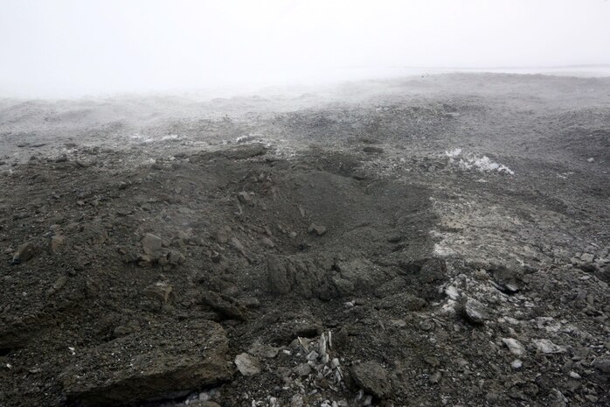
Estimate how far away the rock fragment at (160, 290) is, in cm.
354.7
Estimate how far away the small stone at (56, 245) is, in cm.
384.7
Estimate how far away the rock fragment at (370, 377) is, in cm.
249.8
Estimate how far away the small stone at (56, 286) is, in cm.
341.2
